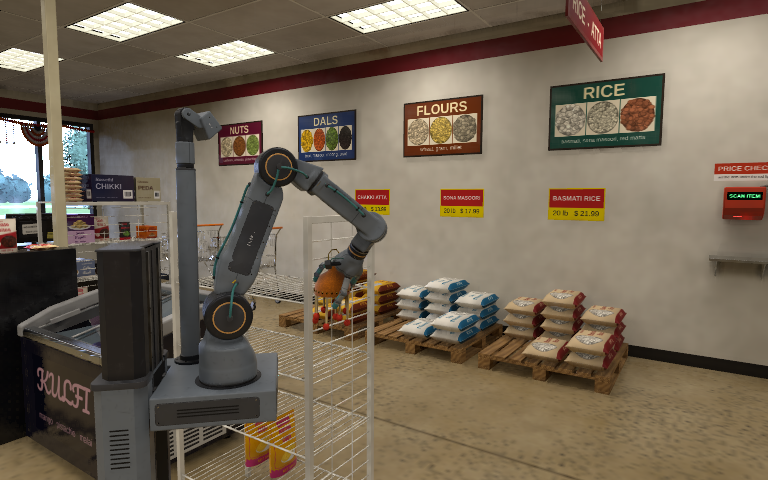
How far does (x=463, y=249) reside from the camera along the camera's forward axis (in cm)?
517.5

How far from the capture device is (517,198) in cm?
481.8

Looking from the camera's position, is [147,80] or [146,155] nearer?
[147,80]

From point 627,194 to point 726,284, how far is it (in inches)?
41.04

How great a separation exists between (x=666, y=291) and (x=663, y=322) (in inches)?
10.69

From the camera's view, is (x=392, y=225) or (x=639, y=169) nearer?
(x=639, y=169)

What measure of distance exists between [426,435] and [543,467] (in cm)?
67.4

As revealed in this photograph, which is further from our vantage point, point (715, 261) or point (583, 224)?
point (583, 224)

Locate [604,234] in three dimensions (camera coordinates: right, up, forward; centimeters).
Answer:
(199.3, 5.0, 440.3)

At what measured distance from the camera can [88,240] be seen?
140.38 inches

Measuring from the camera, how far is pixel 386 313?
17.606ft

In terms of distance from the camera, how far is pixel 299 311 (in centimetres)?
543.7

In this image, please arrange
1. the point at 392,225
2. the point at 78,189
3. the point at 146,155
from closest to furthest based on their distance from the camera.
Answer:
1. the point at 78,189
2. the point at 392,225
3. the point at 146,155

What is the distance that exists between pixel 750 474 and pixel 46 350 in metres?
3.70

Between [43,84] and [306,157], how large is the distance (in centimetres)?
460.2

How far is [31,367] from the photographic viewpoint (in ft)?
8.75

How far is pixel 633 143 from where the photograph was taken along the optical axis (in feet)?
13.81

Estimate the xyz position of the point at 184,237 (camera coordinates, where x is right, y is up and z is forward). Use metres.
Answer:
(-0.550, 0.007, 1.343)

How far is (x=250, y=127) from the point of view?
6805 millimetres

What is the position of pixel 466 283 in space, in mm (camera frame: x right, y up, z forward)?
(848, -447, 5005)

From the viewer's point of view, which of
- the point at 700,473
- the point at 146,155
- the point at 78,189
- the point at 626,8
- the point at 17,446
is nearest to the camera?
the point at 700,473

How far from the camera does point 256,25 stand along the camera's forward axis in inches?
191.06

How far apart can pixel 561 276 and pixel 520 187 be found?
94.4 centimetres
